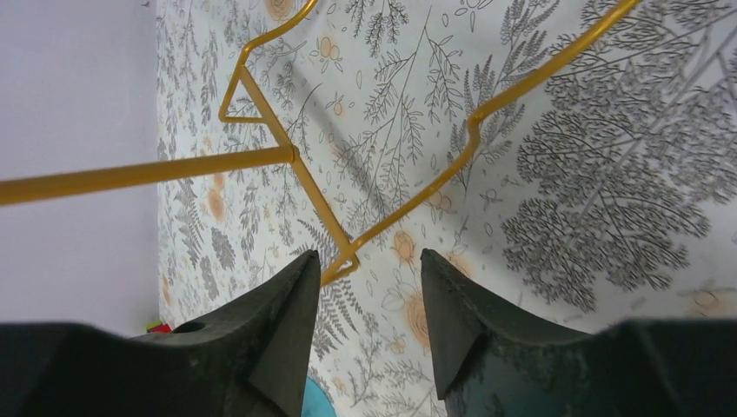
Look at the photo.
Please tell me the depth of the spot at (177, 322) as seen from the camera. Report lengths in cm.
Answer:
around 71.9 centimeters
how far the spot at (365, 379) from the spot at (438, 354)
Report lengths in cm.
Answer:
around 23.5 centimeters
what depth is the spot at (163, 150) at
Report lengths in cm.
Answer:
around 53.9 centimeters
